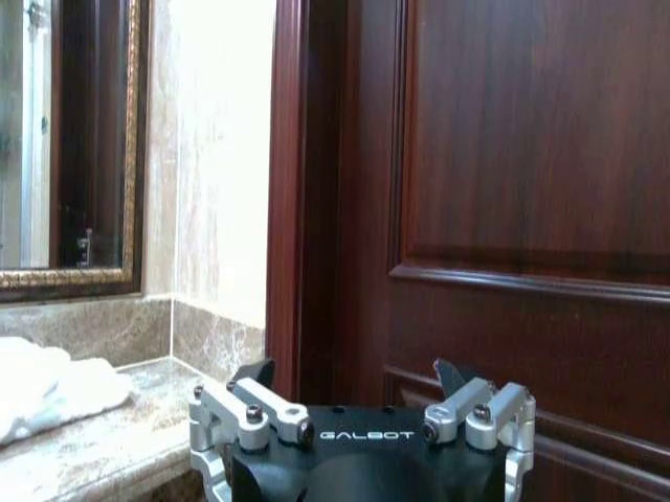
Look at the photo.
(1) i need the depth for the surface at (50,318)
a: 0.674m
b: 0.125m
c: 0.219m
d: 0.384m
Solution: a
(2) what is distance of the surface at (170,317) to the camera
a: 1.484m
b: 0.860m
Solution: b
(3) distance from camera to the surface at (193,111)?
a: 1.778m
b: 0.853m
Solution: b
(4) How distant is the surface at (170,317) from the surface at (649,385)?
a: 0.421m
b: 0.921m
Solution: b
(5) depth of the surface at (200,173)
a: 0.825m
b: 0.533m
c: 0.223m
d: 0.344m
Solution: a
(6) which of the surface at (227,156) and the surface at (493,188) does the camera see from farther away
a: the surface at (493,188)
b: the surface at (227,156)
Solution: b
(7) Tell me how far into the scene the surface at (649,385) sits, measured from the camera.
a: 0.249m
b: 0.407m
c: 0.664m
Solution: b
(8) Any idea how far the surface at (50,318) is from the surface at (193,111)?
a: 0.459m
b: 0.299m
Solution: a
